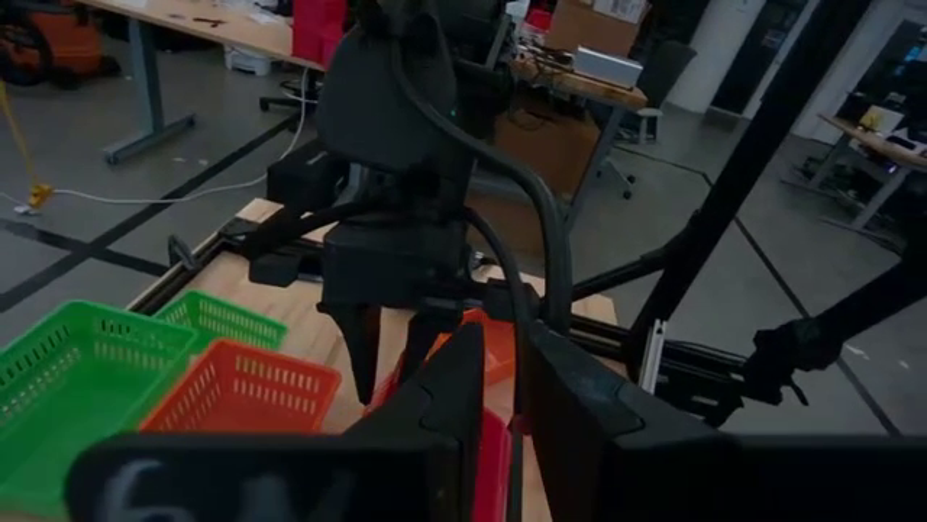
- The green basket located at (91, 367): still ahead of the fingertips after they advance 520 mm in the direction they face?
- no
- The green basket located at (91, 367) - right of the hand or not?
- no
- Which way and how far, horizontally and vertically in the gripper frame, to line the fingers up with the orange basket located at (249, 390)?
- left 200 mm, down 185 mm
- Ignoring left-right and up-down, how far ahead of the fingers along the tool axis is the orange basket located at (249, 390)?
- 247 mm
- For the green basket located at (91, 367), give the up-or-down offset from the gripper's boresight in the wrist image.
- down 162 mm
